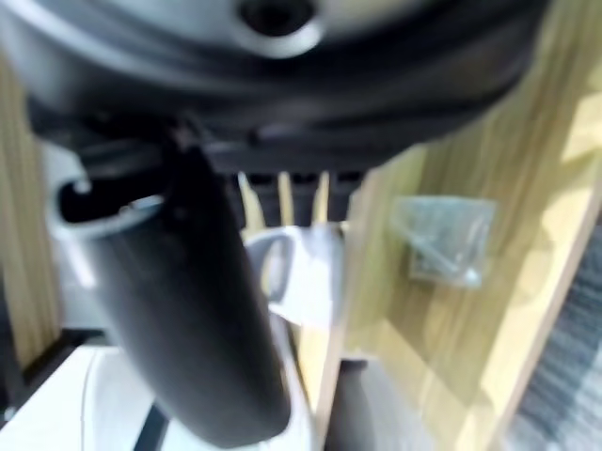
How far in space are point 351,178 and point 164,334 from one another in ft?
0.255

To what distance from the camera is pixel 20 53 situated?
0.141 ft

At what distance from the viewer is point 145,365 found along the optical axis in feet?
0.200

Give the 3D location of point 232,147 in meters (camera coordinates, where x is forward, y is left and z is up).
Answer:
(0.060, 0.014, 0.018)

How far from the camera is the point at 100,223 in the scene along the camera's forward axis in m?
0.048

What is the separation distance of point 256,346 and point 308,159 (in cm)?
4.7

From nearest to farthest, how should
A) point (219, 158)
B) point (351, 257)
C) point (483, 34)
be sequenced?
point (483, 34)
point (219, 158)
point (351, 257)

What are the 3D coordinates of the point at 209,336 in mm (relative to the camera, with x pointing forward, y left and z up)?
(61, 20, -22)

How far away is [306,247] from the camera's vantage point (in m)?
0.183

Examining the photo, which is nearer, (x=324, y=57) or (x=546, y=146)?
(x=324, y=57)

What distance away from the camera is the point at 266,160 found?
65mm

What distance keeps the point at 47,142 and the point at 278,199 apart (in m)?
0.101

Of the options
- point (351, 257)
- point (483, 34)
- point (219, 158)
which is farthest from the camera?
point (351, 257)

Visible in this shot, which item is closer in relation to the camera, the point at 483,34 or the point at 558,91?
the point at 483,34

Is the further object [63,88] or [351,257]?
[351,257]

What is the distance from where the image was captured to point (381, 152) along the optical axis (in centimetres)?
6.2

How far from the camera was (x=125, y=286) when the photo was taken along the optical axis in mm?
51

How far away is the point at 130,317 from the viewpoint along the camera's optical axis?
0.054 metres

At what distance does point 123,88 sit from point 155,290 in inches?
1.39

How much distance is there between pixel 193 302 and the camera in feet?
0.187

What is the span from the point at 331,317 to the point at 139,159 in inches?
6.04

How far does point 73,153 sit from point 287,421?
0.283ft

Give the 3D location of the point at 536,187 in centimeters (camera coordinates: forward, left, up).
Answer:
(23.6, -19.6, 3.8)
